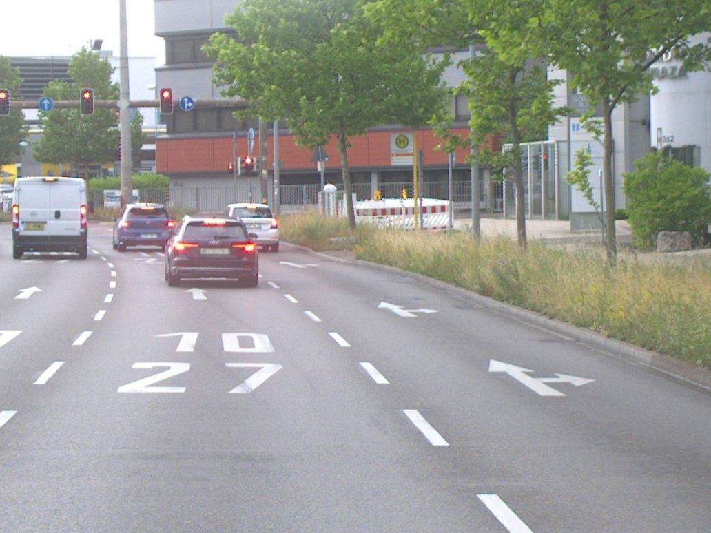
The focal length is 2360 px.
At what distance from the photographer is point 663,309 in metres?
29.2

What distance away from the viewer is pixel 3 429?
1750 cm

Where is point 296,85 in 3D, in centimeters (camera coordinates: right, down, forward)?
(-181, -554, 7249)

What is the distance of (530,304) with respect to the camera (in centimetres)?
3783

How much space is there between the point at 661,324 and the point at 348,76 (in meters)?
45.7

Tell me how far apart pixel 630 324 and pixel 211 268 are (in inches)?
668

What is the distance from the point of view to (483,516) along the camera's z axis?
12.8 meters

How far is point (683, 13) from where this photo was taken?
126ft

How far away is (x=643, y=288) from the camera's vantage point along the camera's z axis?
107 ft

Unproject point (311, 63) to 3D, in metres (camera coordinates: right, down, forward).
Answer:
(-1.35, -6.25, 73.07)

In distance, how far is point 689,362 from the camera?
24.7 meters

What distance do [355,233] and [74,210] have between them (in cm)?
1237

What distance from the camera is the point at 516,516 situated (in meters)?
12.8

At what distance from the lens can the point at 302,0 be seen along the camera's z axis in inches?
2920

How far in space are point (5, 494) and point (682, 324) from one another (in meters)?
14.9

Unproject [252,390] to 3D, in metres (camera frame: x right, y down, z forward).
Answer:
(-0.95, 1.14, 21.66)

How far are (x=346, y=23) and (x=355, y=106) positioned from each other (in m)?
4.22
